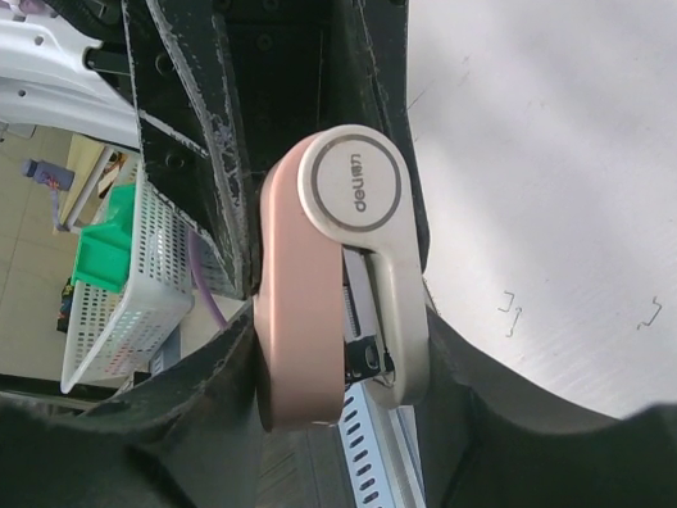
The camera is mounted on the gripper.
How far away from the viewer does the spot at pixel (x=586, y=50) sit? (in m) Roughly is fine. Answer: Close to 0.34 m.
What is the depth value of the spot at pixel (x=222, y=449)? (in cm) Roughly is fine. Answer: That's 8 cm.
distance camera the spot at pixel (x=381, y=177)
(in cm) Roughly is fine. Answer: The spot at pixel (x=381, y=177) sits about 11 cm away.
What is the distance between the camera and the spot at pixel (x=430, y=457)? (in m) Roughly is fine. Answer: Maybe 0.11 m.
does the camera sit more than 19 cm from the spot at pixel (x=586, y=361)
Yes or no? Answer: yes
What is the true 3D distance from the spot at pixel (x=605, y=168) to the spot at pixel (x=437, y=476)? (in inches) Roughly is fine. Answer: My estimate is 10 in.
